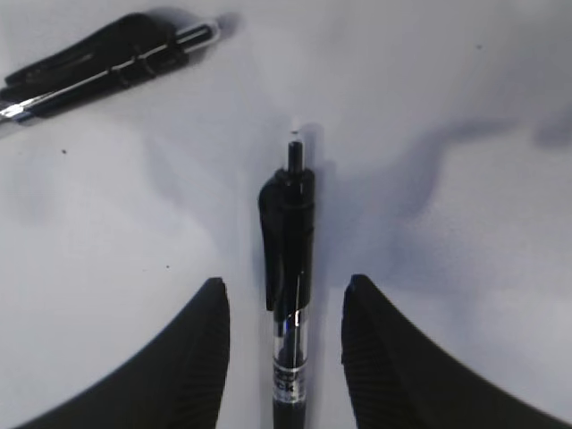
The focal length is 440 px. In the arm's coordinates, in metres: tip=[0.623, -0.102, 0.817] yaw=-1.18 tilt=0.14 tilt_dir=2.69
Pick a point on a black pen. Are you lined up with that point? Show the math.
Black pen: at (288, 232)
Spot straight below the gripper: (286, 267)
Error right in the image ≈ 0.000 m
Error up in the image ≈ 0.012 m
Image right, in the arm's axes = (cos(yaw), sin(yaw)) = (cos(-1.18), sin(-1.18)) = (0.381, -0.925)
Image up, in the arm's axes = (-sin(yaw), cos(yaw)) = (0.925, 0.381)
Move = error right × image right + error up × image up = 0.000 × (0.381, -0.925) + 0.012 × (0.925, 0.381) = (0.011, 0.005) m
Goal = tip + move = (0.623, -0.102) + (0.011, 0.005) = (0.634, -0.097) m
Length of the move = √(0.011² + 0.005²) = 0.012 m
Lined up (within 0.02 m)? 0.012 < 0.02, so yes
